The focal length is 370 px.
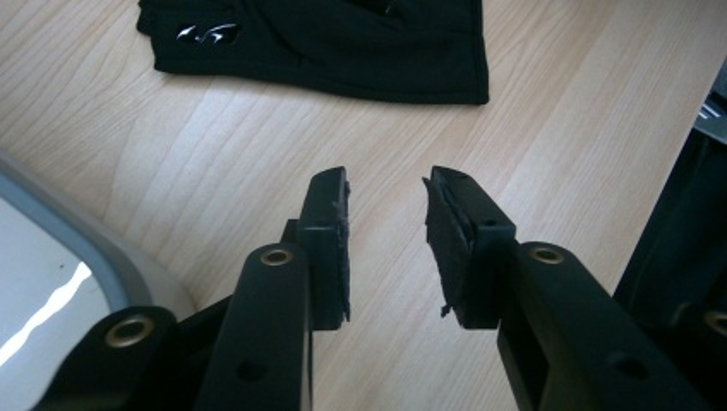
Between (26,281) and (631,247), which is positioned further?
(631,247)

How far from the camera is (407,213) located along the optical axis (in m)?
0.195

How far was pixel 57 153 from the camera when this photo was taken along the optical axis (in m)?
0.175

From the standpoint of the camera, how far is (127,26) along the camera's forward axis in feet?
0.637

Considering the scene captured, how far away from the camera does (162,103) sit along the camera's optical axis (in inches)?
7.40

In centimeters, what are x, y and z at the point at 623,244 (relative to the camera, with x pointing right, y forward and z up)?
(14.9, 21.0, -2.2)

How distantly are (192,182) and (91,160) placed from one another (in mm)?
48

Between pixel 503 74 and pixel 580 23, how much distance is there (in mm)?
74

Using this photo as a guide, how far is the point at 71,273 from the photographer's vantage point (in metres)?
0.162

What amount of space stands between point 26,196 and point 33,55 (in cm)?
14.5

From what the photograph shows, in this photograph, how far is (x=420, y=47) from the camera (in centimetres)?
20.9

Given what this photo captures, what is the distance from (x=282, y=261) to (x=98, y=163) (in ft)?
0.498

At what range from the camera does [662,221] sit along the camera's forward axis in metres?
0.249

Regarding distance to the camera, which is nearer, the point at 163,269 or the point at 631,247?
the point at 163,269

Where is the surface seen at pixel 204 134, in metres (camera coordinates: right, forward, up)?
(-0.080, 0.188, 0.036)

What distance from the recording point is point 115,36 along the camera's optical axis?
192mm

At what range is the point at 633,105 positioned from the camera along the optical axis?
9.15 inches

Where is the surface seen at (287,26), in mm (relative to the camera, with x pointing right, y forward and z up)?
(-40, 200, 97)

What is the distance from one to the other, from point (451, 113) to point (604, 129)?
0.322ft

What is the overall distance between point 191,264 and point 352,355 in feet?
0.287

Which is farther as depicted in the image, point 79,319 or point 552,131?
point 552,131
